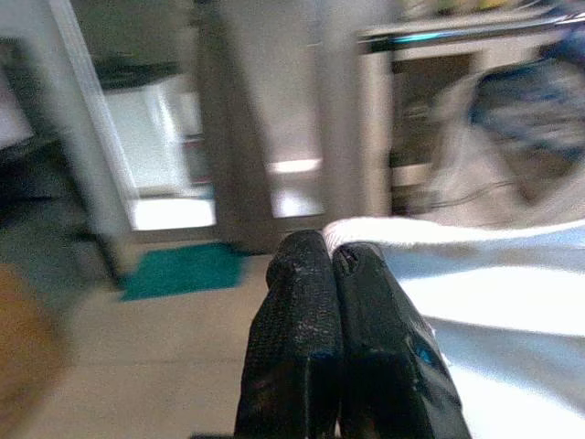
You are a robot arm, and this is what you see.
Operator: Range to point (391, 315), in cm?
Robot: Maybe 6.3 cm.
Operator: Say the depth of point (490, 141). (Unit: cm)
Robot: About 59.8 cm from the camera.
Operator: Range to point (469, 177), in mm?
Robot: Around 601 mm.
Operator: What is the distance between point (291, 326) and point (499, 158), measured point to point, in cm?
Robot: They're about 62.6 cm apart.
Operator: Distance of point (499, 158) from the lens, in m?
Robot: It's 0.586 m away.
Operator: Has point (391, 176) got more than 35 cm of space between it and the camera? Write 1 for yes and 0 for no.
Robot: 1
